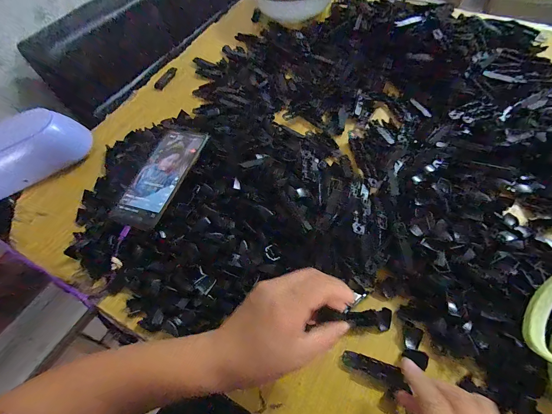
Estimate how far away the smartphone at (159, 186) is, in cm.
39.0
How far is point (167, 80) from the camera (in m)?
0.563
